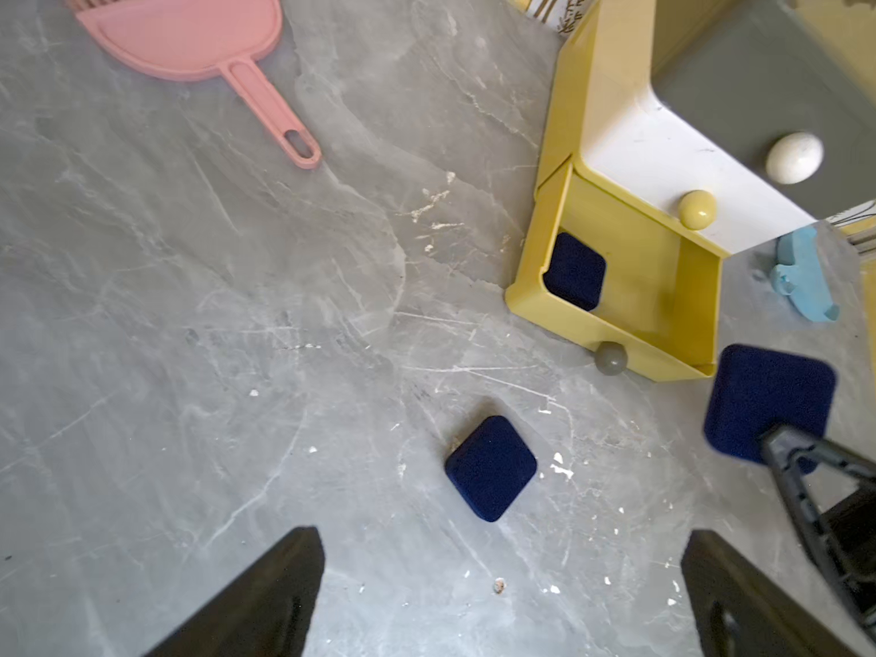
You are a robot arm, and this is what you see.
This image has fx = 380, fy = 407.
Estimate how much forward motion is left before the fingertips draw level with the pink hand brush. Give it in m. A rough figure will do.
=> 0.26 m.
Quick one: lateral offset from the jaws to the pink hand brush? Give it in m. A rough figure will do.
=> 0.22 m to the left, more or less.
